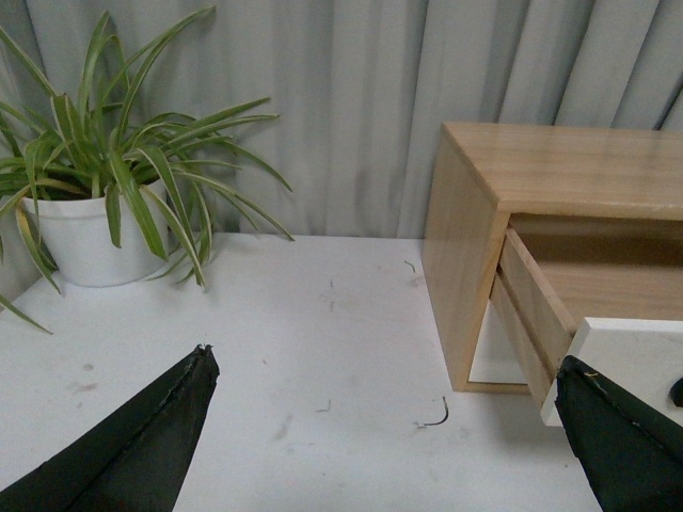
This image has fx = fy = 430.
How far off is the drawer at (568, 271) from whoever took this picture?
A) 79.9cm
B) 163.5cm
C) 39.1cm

C

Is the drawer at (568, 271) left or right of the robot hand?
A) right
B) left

A

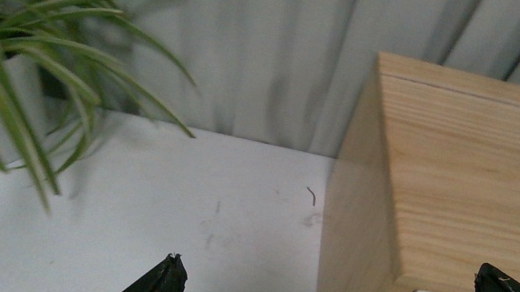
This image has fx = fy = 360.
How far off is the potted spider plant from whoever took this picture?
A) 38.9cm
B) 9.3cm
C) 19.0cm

A

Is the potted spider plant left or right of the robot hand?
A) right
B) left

B

